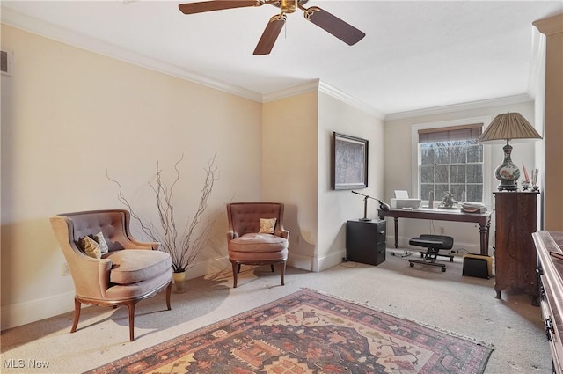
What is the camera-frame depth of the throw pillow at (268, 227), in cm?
370.3
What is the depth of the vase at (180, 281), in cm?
302.9
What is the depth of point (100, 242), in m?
2.449
